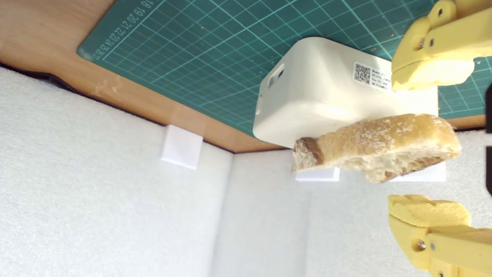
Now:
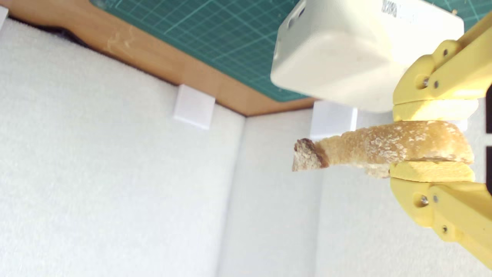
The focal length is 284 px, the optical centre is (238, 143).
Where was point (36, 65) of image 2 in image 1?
[22, 111]
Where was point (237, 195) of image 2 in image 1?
[225, 234]
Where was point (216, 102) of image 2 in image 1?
[204, 141]
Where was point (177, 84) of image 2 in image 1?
[165, 125]
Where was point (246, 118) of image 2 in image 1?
[234, 155]
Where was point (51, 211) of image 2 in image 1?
[32, 259]
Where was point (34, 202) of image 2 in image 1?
[15, 250]
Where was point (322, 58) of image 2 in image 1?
[300, 120]
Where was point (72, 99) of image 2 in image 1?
[57, 144]
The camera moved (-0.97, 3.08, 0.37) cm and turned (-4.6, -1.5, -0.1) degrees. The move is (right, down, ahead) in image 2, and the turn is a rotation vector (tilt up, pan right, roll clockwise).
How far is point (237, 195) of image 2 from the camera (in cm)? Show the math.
In image 1: (225, 234)
Lens distortion: small
Corrected for the turn = (225, 234) rotated by (4.6, 1.5, 0.1) degrees = (233, 209)
Shift in y = 209 - 195 = 14 px
Pixels from centre = 209 - 143 = 66 px
Depth = (focal length * move down - pixels from centre * move ahead) / shift = (284 * 3.08 - 66 * 0.37) / 14 = (874.72 - 24.42) / 14 = 850.3 / 14 = 60.7 cm
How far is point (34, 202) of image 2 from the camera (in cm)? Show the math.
In image 1: (15, 250)
Lens distortion: small
Corrected for the turn = (15, 250) rotated by (4.6, 1.5, 0.1) degrees = (32, 223)
Shift in y = 223 - 202 = 21 px
Pixels from centre = 223 - 143 = 80 px
Depth = (focal length * move down - pixels from centre * move ahead) / shift = (284 * 3.08 - 80 * 0.37) / 21 = (874.72 - 29.6) / 21 = 845.12 / 21 = 40.2 cm
